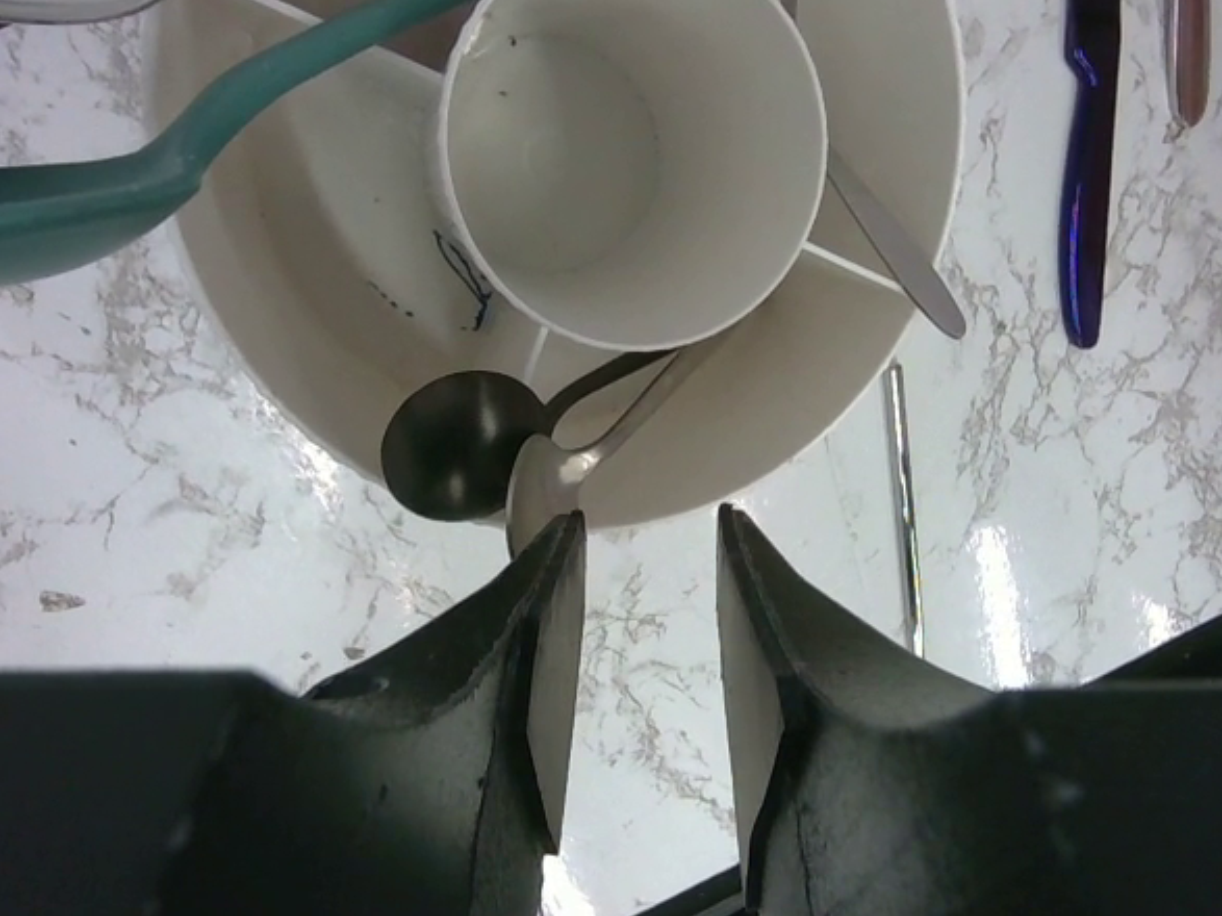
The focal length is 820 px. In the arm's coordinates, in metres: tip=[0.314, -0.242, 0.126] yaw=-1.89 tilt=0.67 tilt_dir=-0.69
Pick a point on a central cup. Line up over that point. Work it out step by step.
Central cup: pixel (633, 117)
Where the gripper would land: (600, 464)
Gap right in the picture: about 0.021 m
Gap up in the picture: about 0.080 m
Picture right, in the arm's axes = (cos(yaw), sin(yaw)) = (cos(-1.89), sin(-1.89)) = (-0.314, -0.949)
Picture up, in the arm's axes = (-sin(yaw), cos(yaw)) = (0.949, -0.314)
Move = gap right * picture right + gap up * picture up = 0.021 * (-0.314, -0.949) + 0.080 * (0.949, -0.314) = (0.069, -0.045) m
Target = tip + move = (0.314, -0.242) + (0.069, -0.045) = (0.383, -0.287) m
Length of the move = sqrt(0.069^2 + (-0.045)^2) = 0.082 m
Lined up to begin with (within 0.02 m)? 0.082 >= 0.02, so no
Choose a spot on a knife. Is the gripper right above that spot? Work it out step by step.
Knife: pixel (1091, 148)
Where the gripper would land: (600, 464)
Gap right in the picture: about 0.191 m
Gap up in the picture: about 0.077 m
Picture right, in the arm's axes = (cos(yaw), sin(yaw)) = (cos(-1.89), sin(-1.89)) = (-0.314, -0.949)
Picture up, in the arm's axes = (-sin(yaw), cos(yaw)) = (0.949, -0.314)
Move = gap right * picture right + gap up * picture up = 0.191 * (-0.314, -0.949) + 0.077 * (0.949, -0.314) = (0.013, -0.205) m
Target = tip + move = (0.314, -0.242) + (0.013, -0.205) = (0.327, -0.447) m
Length of the move = sqrt(0.013^2 + (-0.205)^2) = 0.205 m
Lined up (within 0.02 m)? 0.205 >= 0.02, so no
